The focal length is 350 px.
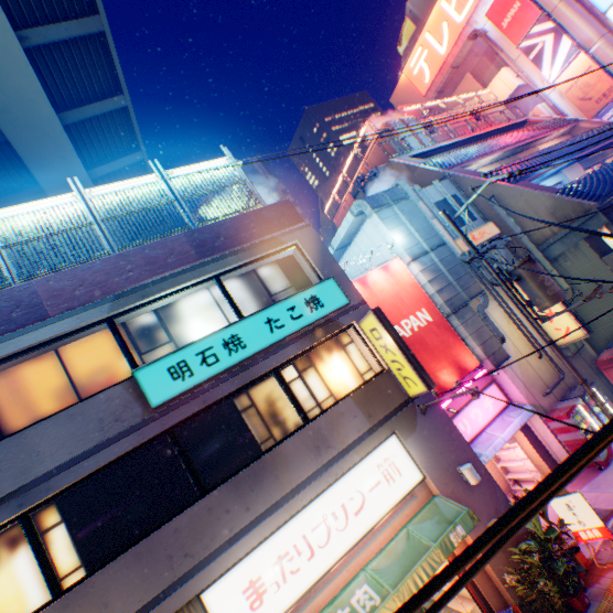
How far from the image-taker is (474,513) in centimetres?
847

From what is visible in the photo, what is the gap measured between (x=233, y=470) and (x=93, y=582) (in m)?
3.05

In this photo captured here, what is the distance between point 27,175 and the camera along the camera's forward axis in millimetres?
18721

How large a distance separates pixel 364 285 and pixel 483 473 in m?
6.88

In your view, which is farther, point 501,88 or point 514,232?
point 501,88

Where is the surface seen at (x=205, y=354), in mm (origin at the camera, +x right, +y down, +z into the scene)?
(-2385, 1156, 8385)

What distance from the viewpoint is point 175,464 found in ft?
25.7

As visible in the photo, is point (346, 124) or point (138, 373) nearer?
point (138, 373)

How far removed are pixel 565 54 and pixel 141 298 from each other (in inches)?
1498

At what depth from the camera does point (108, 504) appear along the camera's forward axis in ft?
23.6

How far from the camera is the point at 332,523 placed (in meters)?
7.63

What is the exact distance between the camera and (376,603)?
260 inches

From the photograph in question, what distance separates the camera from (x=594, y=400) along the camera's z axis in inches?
400

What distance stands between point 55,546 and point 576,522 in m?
11.8

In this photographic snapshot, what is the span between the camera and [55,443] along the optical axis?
690cm

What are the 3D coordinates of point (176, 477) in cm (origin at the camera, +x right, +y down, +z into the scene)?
(-287, 382, 772)

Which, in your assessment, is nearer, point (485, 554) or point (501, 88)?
point (485, 554)

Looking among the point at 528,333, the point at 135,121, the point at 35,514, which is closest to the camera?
the point at 35,514

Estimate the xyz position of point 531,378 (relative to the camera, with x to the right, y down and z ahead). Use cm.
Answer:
(869, 280, 1324)

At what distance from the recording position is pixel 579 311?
16335mm

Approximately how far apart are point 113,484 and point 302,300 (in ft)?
19.9

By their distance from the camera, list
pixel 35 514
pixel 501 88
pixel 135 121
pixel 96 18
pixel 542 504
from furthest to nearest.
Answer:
pixel 501 88, pixel 135 121, pixel 96 18, pixel 35 514, pixel 542 504

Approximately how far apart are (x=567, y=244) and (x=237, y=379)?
52.0ft
